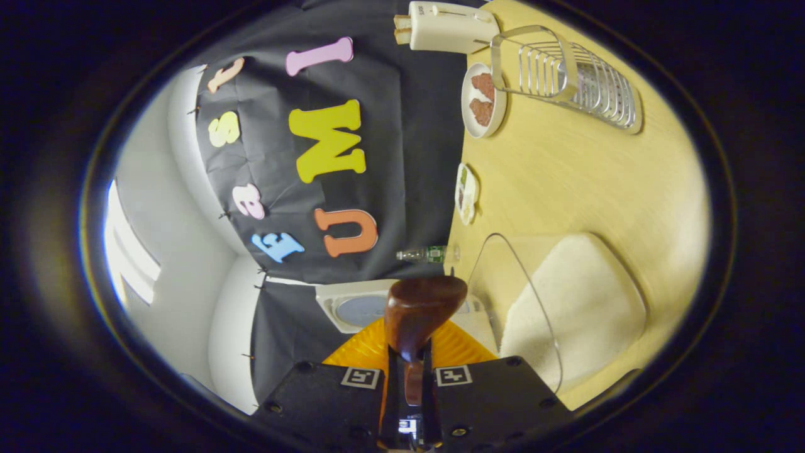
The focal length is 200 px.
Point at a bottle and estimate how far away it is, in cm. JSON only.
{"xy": [431, 253], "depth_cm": 66.8}
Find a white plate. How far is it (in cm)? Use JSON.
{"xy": [470, 93], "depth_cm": 37.1}
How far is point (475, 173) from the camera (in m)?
0.51
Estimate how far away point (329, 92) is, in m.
0.58
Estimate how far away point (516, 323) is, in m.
0.26
